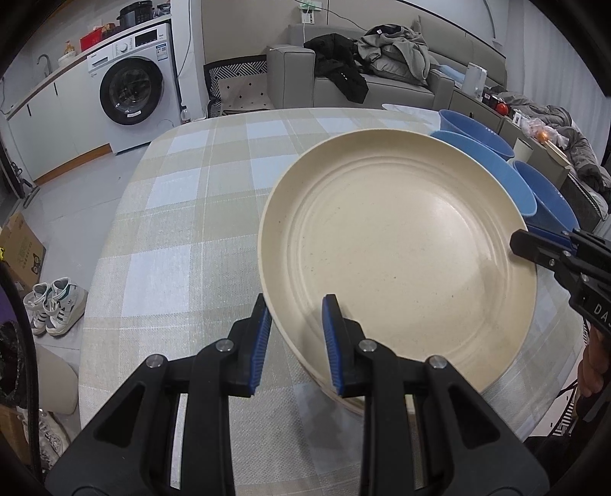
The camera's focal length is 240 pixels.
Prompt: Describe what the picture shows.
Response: A black gripper reaches toward a large cream plate above a table with a checked cloth, with blue bowls behind it and a washing machine and a grey sofa in the background.

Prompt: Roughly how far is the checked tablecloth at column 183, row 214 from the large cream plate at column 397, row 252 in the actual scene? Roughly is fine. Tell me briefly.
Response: Just about 30 cm.

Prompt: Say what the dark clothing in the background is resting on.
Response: The dark clothing is on the grey sofa.

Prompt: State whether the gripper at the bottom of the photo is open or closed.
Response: It is open.

